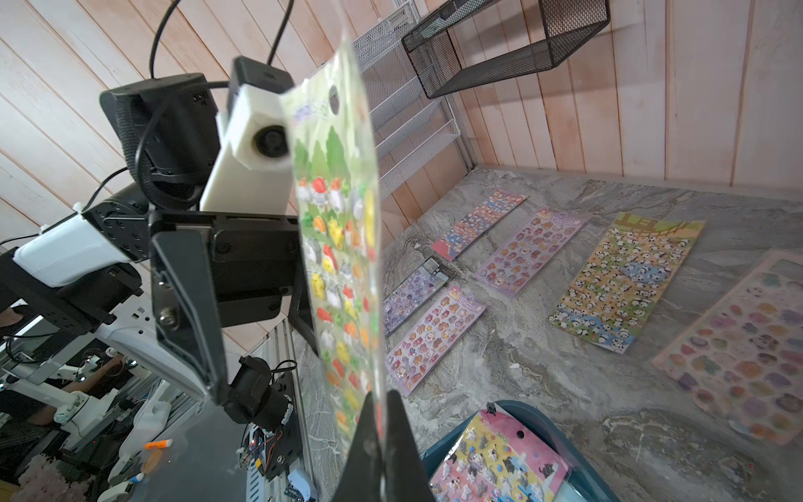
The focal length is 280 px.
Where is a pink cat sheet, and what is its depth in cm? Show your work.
Pixel: (456, 311)
Edges: (394, 379), (468, 297)
Size in pixels = sqrt((468 - 394)^2 + (379 - 297)^2) = 110 px
Physical size: about 19.2 cm
Distance = focal length * physical size / size in pixels = 280 * 19.2 / 110 = 48.9 cm
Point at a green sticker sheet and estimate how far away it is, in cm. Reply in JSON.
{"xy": [330, 142], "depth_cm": 9.4}
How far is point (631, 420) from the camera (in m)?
0.289
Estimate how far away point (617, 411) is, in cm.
30.0
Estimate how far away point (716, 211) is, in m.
0.379
